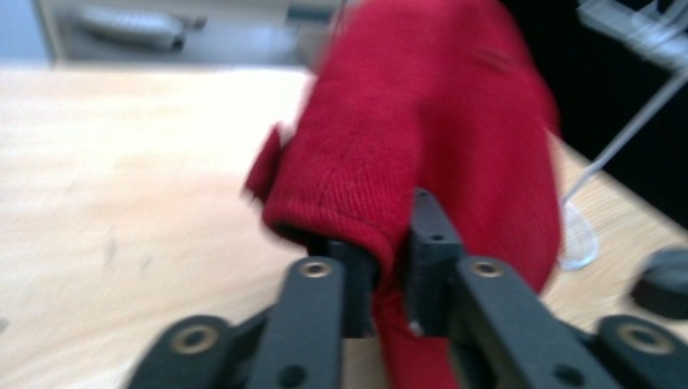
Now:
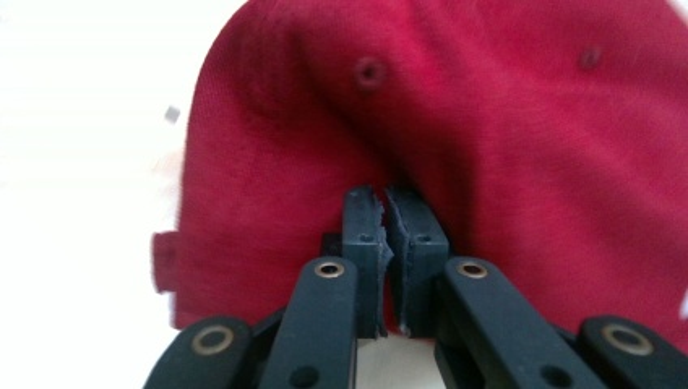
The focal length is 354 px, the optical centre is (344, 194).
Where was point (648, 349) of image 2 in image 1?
on the gripper
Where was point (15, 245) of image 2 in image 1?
out of view
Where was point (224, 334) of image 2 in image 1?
on the gripper
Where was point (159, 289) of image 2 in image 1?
out of view
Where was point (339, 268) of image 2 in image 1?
on the gripper
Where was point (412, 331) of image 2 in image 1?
on the gripper
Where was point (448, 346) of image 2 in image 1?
on the gripper
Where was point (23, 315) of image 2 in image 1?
out of view
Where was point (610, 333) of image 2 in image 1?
on the gripper
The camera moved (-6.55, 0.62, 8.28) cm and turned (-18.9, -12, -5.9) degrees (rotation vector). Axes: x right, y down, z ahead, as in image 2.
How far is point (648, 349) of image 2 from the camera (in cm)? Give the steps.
Match in image 1: it moves with the camera, so can't triangulate
Depth ≈ 5.3 cm
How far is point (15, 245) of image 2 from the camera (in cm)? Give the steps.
Match in image 1: out of view, so can't triangulate
Depth ≈ 12.5 cm
